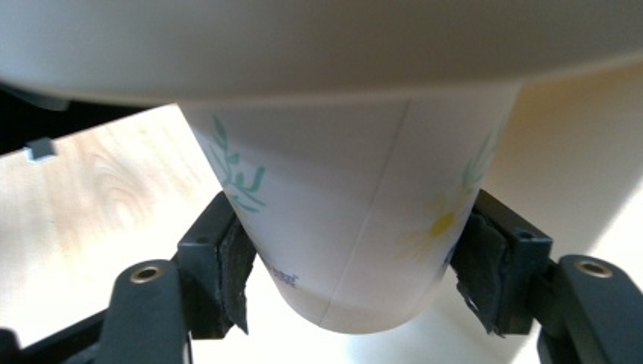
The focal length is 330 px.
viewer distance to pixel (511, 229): 0.068 meters.
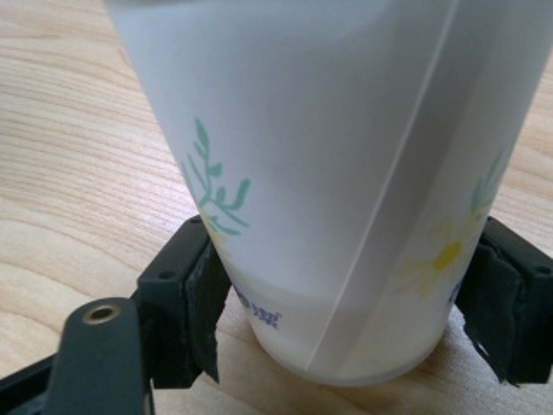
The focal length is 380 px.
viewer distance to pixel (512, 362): 0.065 meters.
